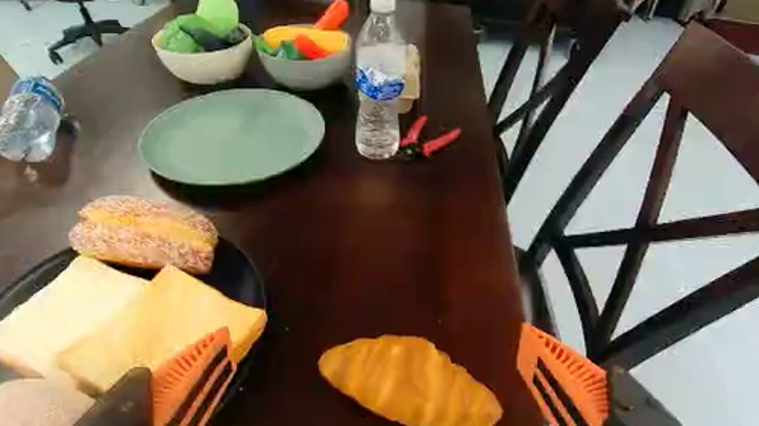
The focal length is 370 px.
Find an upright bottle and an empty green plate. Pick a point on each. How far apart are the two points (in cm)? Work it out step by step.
Upright bottle: at (380, 79), depth ≈ 42.1 cm
Empty green plate: at (234, 137), depth ≈ 52.9 cm
Gap in the image plane ≈ 21.2 cm
Depth gap = 52.9 - 42.1 = 10.8 cm
Distance = √(gap in the image plane² + depth gap²) = √(21.2² + 10.8²) = 23.8 cm
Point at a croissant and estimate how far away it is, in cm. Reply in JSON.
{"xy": [410, 384], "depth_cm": 25.9}
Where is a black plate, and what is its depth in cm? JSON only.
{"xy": [249, 281], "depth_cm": 35.0}
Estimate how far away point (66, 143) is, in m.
0.52
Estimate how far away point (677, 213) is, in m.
1.52
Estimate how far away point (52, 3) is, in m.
3.14
